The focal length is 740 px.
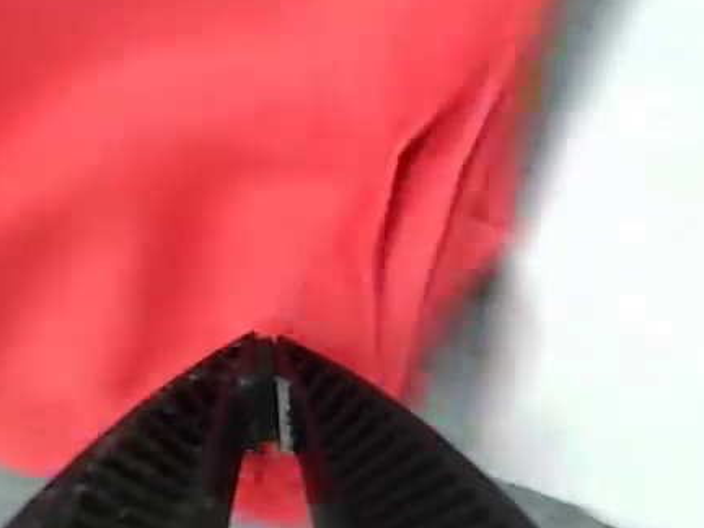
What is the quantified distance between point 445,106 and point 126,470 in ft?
0.277

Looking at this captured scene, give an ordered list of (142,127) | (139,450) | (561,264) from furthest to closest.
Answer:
1. (561,264)
2. (142,127)
3. (139,450)

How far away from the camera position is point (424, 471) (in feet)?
0.326

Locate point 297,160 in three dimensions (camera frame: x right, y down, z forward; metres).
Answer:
(-0.010, -0.019, 0.137)

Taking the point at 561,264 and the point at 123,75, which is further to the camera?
the point at 561,264

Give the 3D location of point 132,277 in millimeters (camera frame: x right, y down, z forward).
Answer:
(-41, 3, 135)

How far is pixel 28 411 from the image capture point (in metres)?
0.139

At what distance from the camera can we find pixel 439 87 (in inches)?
5.41

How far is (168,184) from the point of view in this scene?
5.27 inches

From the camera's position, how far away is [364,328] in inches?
5.51

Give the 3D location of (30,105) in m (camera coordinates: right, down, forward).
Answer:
(-0.058, -0.029, 0.132)

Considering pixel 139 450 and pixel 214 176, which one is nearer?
pixel 139 450

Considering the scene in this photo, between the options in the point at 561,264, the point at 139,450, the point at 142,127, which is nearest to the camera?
the point at 139,450

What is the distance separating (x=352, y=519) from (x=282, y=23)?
0.286 ft

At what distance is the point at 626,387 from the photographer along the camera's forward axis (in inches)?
6.43

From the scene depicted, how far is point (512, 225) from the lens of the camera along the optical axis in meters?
0.154

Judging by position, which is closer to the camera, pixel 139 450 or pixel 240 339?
pixel 139 450

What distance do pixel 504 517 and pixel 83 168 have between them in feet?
0.301

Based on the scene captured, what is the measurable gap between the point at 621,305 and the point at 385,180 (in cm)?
6.1

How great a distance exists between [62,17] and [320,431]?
8.6 centimetres

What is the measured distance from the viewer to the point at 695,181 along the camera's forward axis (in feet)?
0.512

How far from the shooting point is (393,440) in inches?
4.17

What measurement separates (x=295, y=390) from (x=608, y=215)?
78 mm
